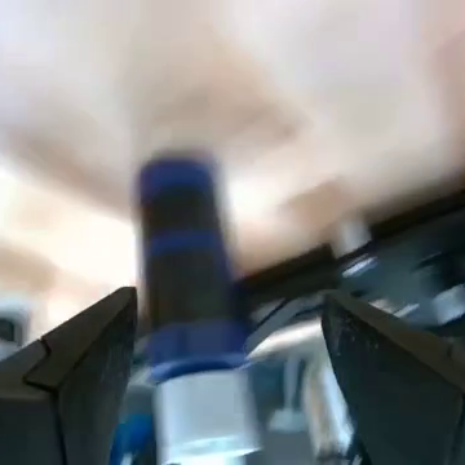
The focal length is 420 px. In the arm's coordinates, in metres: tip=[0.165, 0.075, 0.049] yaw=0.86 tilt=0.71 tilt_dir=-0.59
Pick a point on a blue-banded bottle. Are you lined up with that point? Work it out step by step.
Blue-banded bottle: pixel (190, 311)
Spot straight below the gripper: (207, 118)
Offset right in the image ≈ -0.011 m
Offset up in the image ≈ -0.018 m
Image right, in the arm's axes = (cos(yaw), sin(yaw)) = (cos(0.86), sin(0.86)) = (0.652, 0.758)
Image up, in the arm's axes = (-sin(yaw), cos(yaw)) = (-0.758, 0.652)
Move = offset right · image right + offset up · image up = -0.011 · (0.652, 0.758) + (-0.018) · (-0.758, 0.652) = (0.006, -0.020) m
Goal = tip + move = (0.165, 0.075) + (0.006, -0.020) = (0.171, 0.055) m
Length of the move = √(0.006² + (-0.020)²) = 0.021 m
Lined up (within 0.02 m)? 0.021 ≥ 0.02, so no
